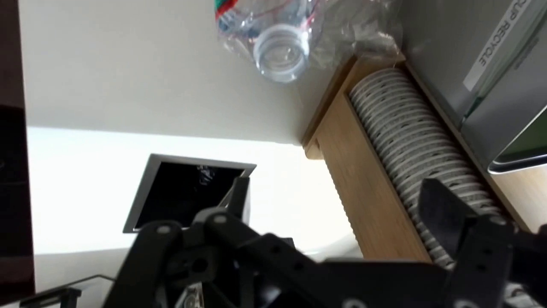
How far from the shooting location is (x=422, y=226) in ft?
1.073

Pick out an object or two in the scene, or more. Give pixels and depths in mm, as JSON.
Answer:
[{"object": "bottle", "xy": [280, 51], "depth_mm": 168}]

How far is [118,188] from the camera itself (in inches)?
21.21

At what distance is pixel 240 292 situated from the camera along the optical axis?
10.0 cm

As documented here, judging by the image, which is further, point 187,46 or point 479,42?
point 187,46

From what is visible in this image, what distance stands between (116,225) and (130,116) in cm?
32.2

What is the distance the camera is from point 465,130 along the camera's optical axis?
301 mm

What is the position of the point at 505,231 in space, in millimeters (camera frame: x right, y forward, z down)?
(80, 110, 27)

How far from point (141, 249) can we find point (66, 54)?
1.041 ft

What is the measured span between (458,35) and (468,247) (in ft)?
0.812

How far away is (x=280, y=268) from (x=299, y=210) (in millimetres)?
762

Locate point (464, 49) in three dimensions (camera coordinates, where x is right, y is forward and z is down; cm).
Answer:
(16.4, 27.3, -9.2)

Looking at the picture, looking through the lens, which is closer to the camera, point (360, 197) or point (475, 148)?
point (475, 148)

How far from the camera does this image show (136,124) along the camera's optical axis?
0.431 metres

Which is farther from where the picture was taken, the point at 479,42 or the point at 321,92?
the point at 321,92

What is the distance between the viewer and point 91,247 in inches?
27.31

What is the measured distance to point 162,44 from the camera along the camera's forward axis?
34.4 cm

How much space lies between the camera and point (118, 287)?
83 mm
